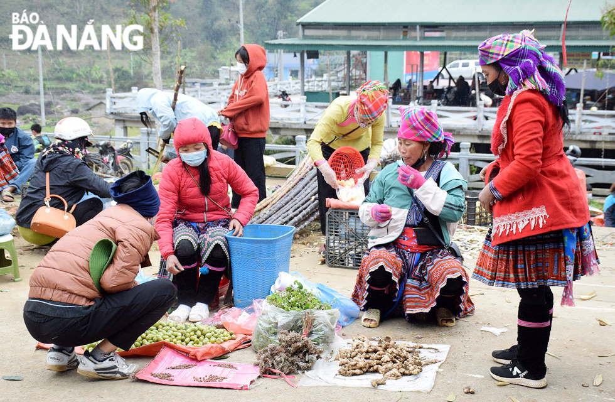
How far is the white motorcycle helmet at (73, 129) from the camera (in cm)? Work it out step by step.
Endpoints: (54, 132), (88, 124)
Physical span: about 35.7 cm
Span in pixels = sqrt((88 - 54)^2 + (132 - 124)^2) = 35 px
Focal length: about 560 px
Distance = focal length * physical span / span in pixels = 560 * 35.7 / 35 = 571.2 cm
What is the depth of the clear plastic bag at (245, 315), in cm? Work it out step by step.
Endpoints: (221, 314), (260, 314)
Physical span: about 28.2 cm
Span in pixels = 260 - 221 = 39 px
Distance = focal length * physical span / span in pixels = 560 * 28.2 / 39 = 404.9 cm
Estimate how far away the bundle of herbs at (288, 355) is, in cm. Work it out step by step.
Endpoints: (258, 351), (321, 351)
Physical span: about 37.3 cm
Span in pixels = 321 - 258 = 63 px
Distance = focal length * physical span / span in pixels = 560 * 37.3 / 63 = 331.6 cm
